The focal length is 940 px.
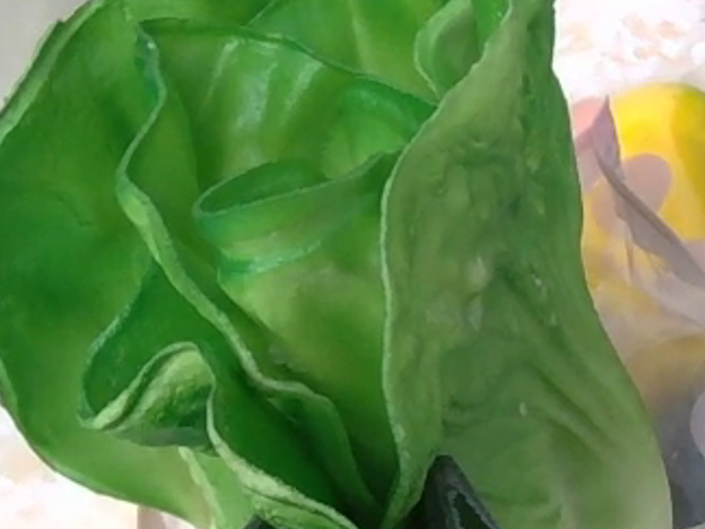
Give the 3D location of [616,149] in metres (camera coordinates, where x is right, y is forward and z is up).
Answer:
(0.077, 0.274, 0.033)

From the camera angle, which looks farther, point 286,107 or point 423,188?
point 286,107

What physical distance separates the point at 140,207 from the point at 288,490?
0.047 m

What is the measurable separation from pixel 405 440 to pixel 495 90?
0.049 m

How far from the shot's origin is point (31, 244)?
156 mm

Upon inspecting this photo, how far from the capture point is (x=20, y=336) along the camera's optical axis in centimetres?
15.7

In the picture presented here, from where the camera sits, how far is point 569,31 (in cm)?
37.4

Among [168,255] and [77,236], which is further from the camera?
[77,236]

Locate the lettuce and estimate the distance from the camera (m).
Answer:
(353, 249), 0.123 m

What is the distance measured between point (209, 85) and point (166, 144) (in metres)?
0.012

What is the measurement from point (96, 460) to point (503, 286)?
76 millimetres

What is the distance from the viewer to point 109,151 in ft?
0.511

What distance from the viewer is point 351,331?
123mm

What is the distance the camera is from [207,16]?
16.4cm

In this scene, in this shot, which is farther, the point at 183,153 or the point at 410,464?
the point at 183,153

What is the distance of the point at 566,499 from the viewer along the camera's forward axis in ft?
0.471

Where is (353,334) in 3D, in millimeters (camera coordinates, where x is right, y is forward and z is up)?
(0, 123, -9)

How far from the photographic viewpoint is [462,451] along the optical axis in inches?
5.16
